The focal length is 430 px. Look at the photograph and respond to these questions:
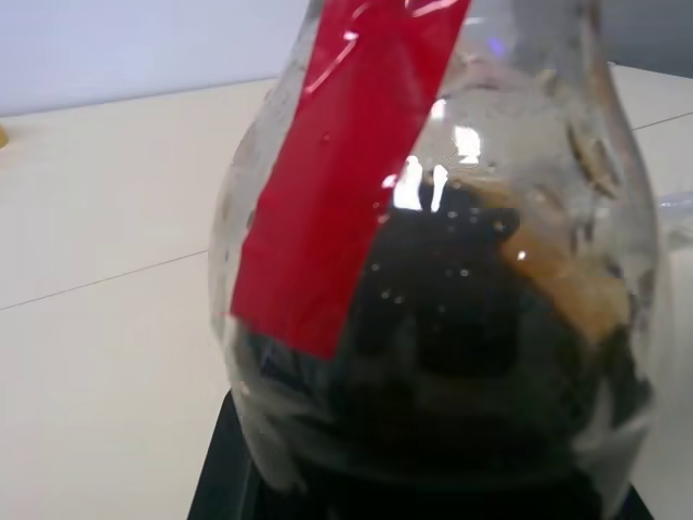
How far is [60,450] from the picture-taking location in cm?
15.9

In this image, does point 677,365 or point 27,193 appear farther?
point 27,193

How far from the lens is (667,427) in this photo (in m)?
0.151

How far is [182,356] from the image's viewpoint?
0.194m

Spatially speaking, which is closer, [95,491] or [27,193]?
[95,491]

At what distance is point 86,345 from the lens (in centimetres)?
20.3

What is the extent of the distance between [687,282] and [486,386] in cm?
13.7

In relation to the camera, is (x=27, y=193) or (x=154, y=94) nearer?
(x=27, y=193)

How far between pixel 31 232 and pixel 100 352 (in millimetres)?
150

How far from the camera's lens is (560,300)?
14.9 centimetres

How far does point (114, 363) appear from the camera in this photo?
7.60 inches

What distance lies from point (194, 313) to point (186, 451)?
0.076 metres

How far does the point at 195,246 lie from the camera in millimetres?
268

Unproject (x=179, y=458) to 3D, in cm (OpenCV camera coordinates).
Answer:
(-6.1, 7.3, 15.5)

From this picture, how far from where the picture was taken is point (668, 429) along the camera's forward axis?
153 mm

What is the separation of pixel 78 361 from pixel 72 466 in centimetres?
5.5

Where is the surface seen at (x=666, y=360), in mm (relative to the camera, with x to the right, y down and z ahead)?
(103, 32, 135)

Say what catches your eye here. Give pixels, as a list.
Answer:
- drink [478, 356]
